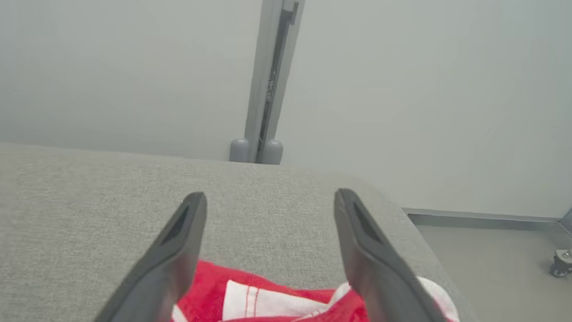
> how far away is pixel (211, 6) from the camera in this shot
About 49.8 centimeters from the camera.
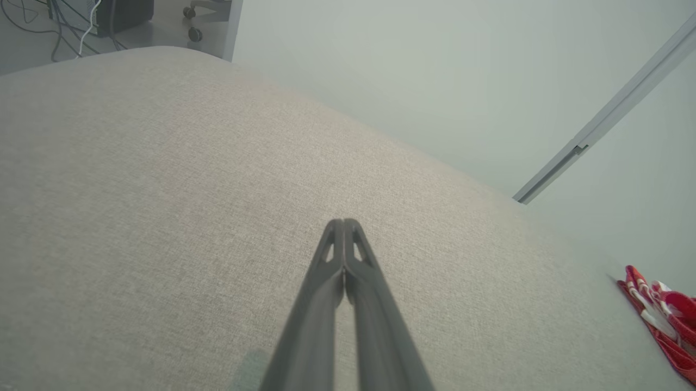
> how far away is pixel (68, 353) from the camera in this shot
About 12.3 centimeters from the camera.
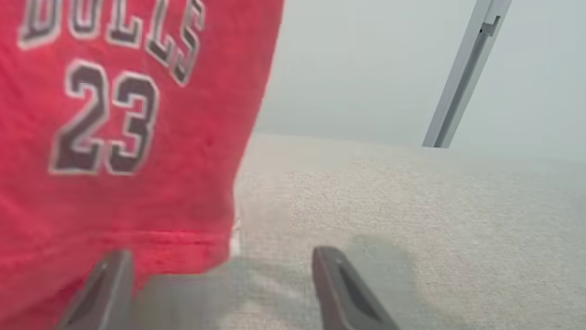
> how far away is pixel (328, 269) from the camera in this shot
About 9.5 centimeters from the camera.
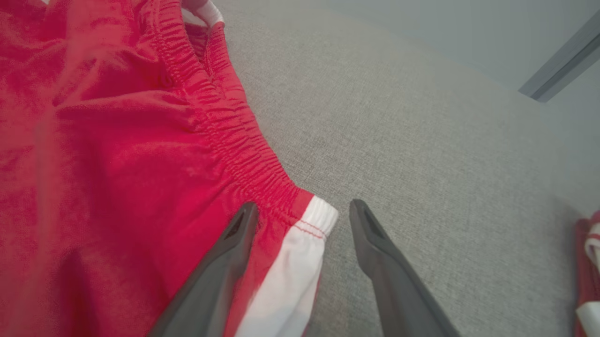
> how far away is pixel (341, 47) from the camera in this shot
About 22.8 centimeters from the camera.
